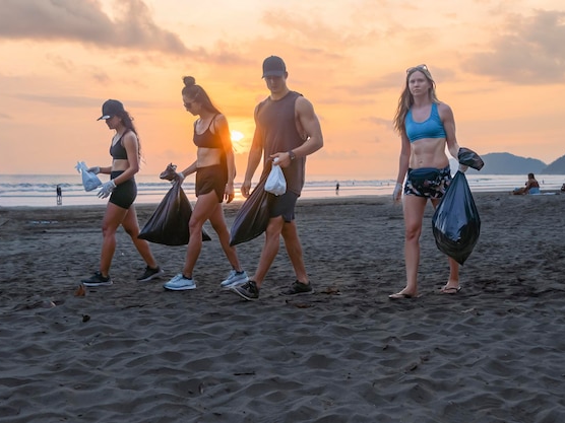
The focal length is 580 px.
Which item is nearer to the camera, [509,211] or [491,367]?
[491,367]

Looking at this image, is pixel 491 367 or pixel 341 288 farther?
pixel 341 288

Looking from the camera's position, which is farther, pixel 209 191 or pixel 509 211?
pixel 509 211

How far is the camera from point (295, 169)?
5140 millimetres

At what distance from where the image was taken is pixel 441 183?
5244mm

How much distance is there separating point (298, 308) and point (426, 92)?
2.27 metres

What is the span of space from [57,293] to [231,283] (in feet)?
5.62

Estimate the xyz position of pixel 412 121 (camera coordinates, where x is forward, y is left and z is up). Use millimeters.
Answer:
(5312, -1188, 829)

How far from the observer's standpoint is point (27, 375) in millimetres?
3338

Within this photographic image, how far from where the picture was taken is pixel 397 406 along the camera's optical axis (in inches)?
113

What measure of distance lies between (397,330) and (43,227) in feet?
44.2

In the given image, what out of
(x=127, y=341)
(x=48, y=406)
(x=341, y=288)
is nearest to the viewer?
(x=48, y=406)

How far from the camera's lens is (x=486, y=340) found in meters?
3.94

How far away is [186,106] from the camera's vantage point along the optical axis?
5.59 metres

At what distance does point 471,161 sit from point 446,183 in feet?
1.28

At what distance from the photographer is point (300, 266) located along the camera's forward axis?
5.57m

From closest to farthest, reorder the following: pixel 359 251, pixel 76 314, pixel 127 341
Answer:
pixel 127 341 → pixel 76 314 → pixel 359 251

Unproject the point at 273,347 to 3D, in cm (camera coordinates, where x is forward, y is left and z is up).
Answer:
(384, 6, -90)

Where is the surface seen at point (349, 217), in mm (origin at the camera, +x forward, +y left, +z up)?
(17596, -2020, -185)

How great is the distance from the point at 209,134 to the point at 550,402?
380 cm

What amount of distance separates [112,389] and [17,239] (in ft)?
33.1

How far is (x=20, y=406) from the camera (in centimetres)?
293

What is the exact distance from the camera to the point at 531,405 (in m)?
2.88
